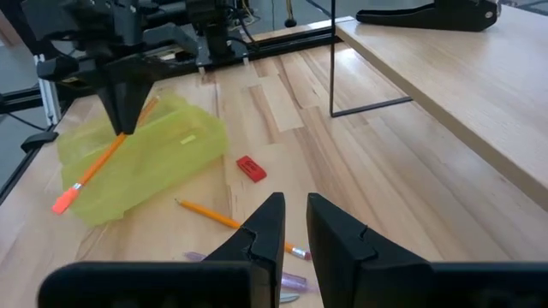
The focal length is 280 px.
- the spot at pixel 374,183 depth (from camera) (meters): 0.340
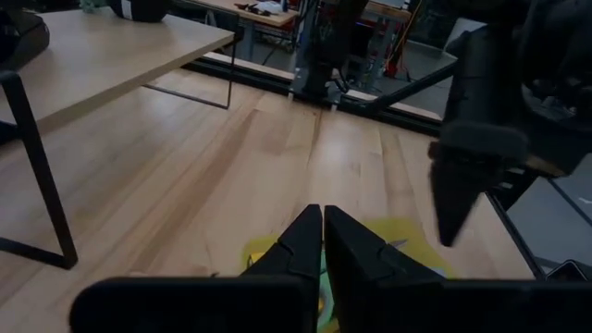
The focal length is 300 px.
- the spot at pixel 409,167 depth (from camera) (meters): 0.593
